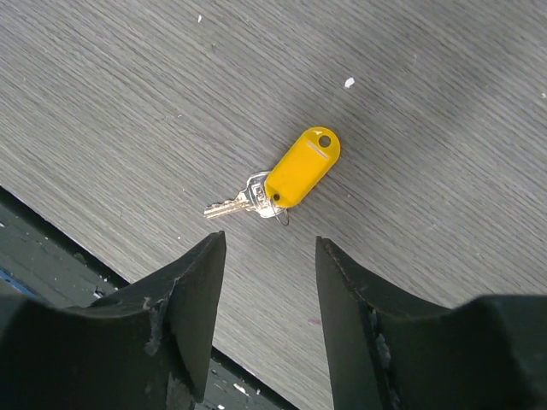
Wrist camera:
the yellow tag at (304, 167) depth (from camera): 17 cm
the surface at (185, 119) depth estimate: 18 cm
camera depth of the key at (229, 206): 19 cm
range to the surface at (419, 201): 17 cm
